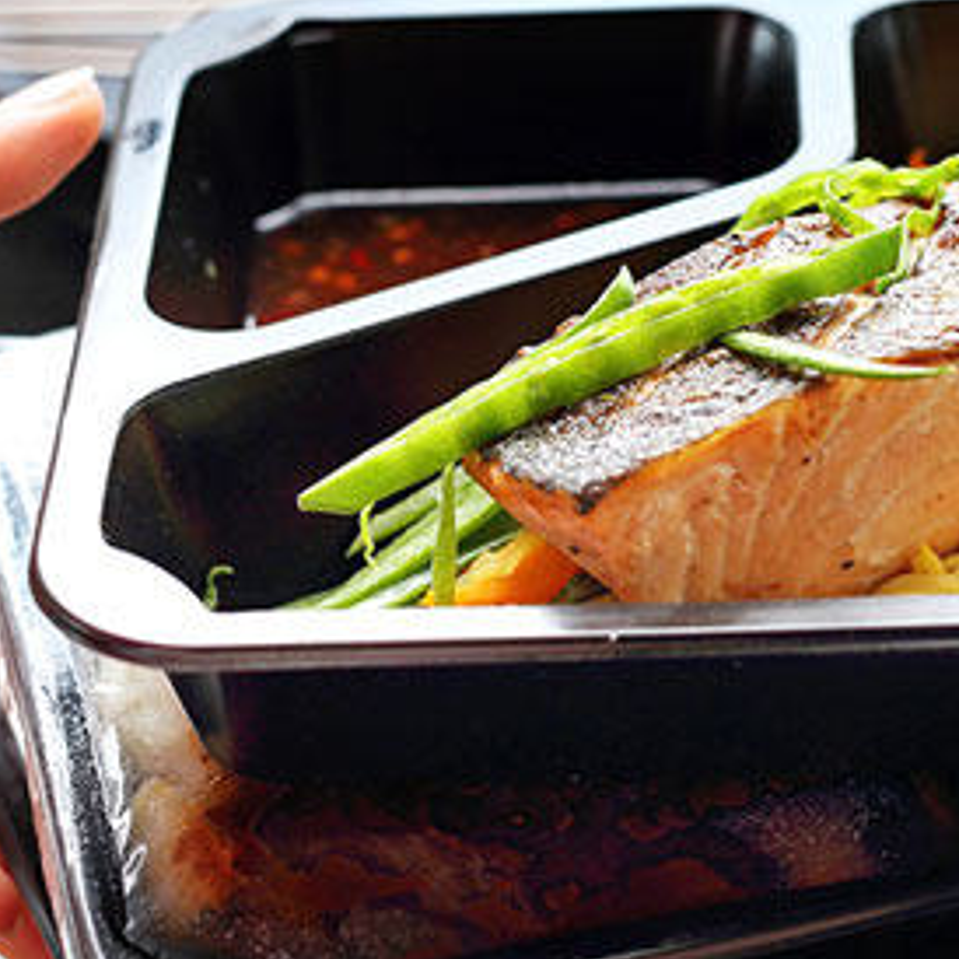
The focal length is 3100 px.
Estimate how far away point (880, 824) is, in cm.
38.3
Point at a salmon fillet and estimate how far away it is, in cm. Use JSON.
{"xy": [880, 449], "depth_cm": 37.6}
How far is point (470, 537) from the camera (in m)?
0.39
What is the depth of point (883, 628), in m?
0.35
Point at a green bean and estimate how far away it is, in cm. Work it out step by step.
Position in the image: (610, 358)
Edges: (302, 498), (932, 211)
Span in the image = sqrt((932 - 302)^2 + (498 - 211)^2) = 692 px
True span: about 8.4 cm
Distance from the camera = focal length * true span / span in the image = 3100 * 8.4 / 692 = 37.6 cm
